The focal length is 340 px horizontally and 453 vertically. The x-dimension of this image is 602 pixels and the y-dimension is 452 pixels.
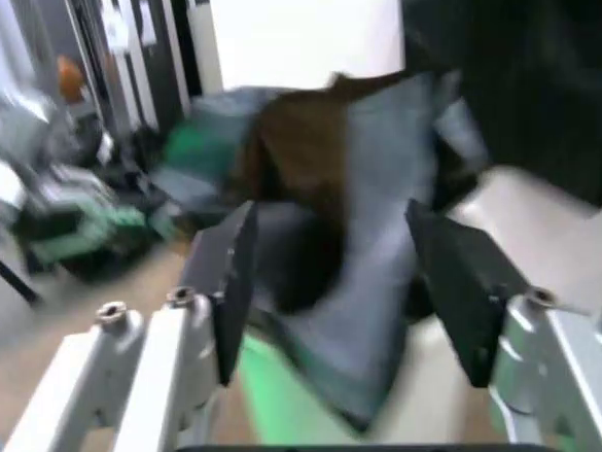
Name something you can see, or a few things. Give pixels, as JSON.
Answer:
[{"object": "blurred bag", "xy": [368, 188]}]

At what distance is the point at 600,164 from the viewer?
395 mm

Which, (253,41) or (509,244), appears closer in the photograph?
(509,244)

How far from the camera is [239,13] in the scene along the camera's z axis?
0.895m

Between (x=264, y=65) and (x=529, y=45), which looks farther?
(x=264, y=65)

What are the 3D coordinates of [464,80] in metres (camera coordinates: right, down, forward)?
(0.249, -0.166, 0.506)

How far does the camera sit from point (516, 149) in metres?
0.503

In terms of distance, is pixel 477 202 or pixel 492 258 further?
pixel 477 202

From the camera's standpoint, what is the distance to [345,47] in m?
0.690

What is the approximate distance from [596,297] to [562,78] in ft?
0.894

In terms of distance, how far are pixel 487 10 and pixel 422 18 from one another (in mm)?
86

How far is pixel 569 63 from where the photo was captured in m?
0.400

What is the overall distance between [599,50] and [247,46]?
2.491 feet

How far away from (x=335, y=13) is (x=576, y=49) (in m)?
0.421

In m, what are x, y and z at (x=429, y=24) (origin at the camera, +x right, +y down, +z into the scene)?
(0.192, -0.226, 0.496)

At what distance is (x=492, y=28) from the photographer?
0.460 meters

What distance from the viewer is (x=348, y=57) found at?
69.1 cm

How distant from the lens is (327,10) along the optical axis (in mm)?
690
